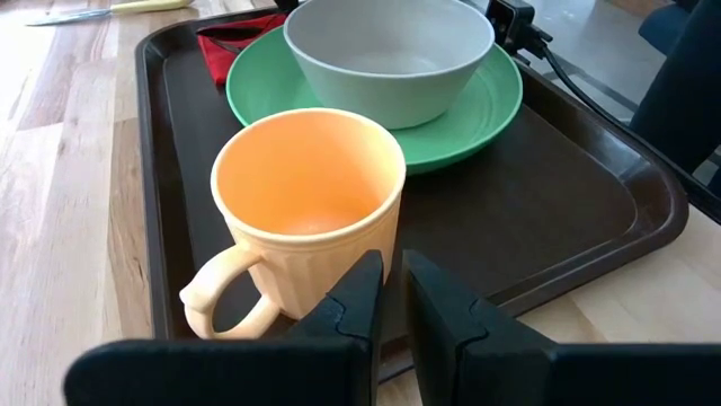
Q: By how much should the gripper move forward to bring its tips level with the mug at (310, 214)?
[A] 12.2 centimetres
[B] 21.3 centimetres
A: A
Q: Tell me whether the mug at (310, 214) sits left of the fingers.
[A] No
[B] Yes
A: B
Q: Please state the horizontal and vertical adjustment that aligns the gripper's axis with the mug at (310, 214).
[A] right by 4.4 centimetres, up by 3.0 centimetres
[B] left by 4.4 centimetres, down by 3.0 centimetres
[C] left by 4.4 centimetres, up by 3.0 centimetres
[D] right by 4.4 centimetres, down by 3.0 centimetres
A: B
